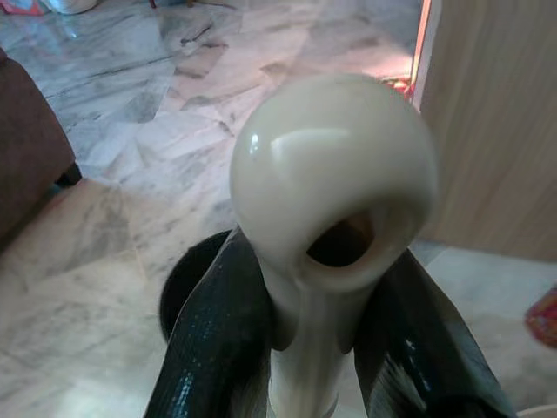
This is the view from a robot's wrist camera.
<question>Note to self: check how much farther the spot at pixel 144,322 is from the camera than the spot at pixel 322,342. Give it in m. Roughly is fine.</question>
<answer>around 0.83 meters</answer>
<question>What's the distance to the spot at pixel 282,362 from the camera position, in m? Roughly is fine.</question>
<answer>around 0.09 meters</answer>
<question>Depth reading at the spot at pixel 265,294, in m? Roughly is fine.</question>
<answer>around 0.07 meters</answer>
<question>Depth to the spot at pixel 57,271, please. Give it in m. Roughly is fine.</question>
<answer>around 1.04 meters</answer>
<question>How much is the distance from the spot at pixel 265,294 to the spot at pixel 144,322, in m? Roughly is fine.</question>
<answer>around 0.95 meters</answer>
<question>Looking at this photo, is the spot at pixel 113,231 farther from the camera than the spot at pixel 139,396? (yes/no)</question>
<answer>yes</answer>
